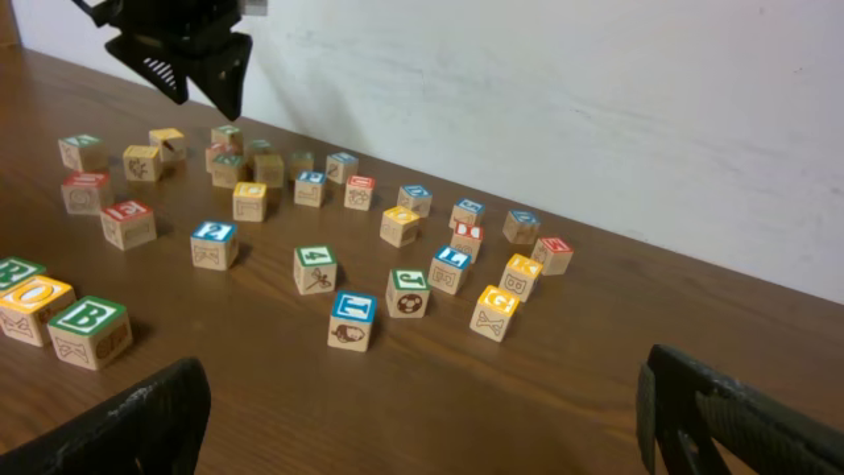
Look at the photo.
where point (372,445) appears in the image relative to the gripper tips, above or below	below
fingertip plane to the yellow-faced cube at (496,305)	23 cm
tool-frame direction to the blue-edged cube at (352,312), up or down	down
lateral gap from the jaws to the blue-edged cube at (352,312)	left 5 cm
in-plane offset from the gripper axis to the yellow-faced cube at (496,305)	right 6 cm and down 13 cm
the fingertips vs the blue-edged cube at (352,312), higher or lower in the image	lower
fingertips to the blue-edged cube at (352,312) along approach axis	19 cm
